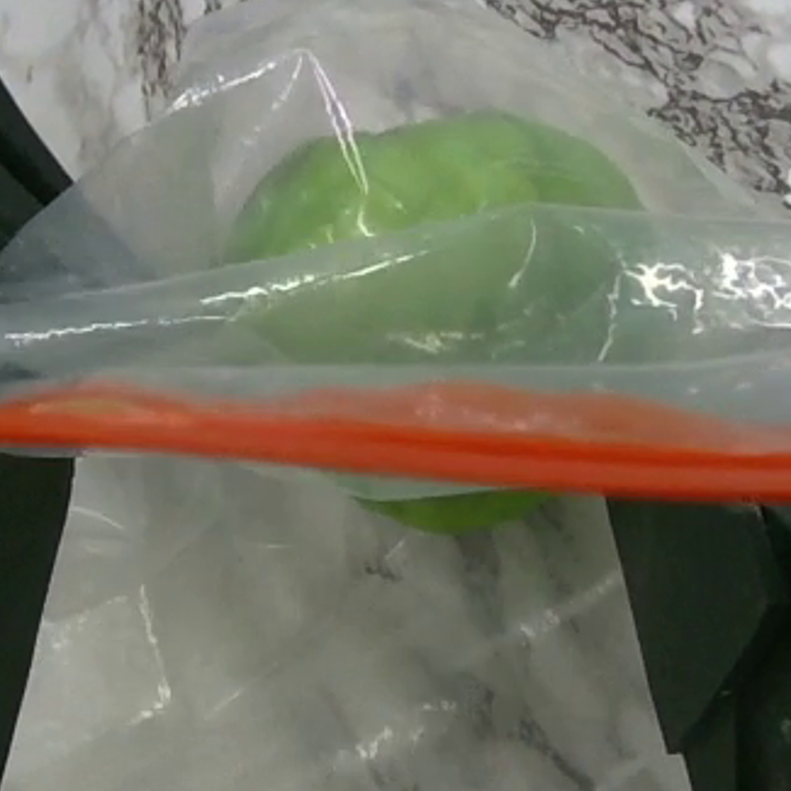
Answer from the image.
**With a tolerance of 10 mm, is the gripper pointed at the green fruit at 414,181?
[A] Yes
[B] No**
B

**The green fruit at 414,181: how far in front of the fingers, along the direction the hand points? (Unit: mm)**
30 mm

